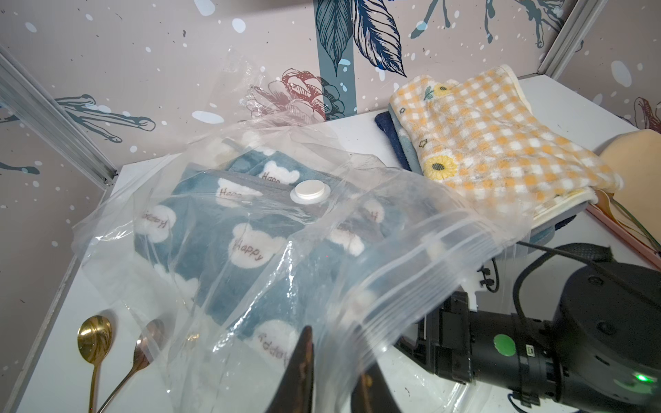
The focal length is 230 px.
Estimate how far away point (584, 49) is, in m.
0.596
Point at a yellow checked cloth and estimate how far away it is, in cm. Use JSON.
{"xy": [487, 149], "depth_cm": 35.8}
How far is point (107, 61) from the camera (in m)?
0.433
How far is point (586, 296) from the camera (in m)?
0.148
